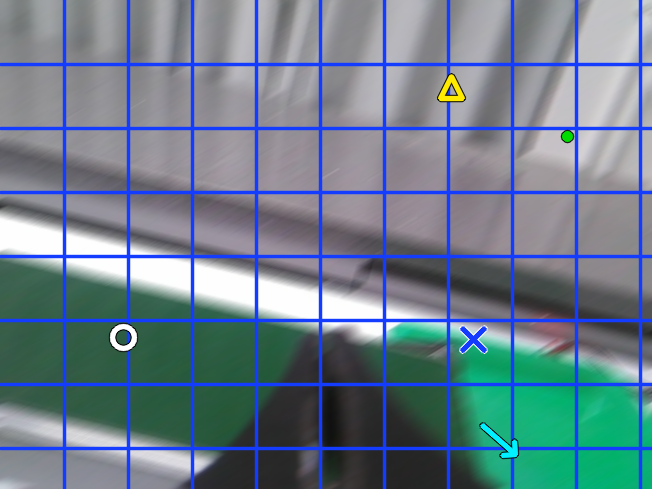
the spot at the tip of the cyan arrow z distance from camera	0.456 m
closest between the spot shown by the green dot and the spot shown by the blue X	the spot shown by the blue X
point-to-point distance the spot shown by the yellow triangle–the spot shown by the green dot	0.278 m
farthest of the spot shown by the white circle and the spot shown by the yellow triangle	the spot shown by the yellow triangle
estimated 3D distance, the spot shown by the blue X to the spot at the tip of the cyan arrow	0.125 m
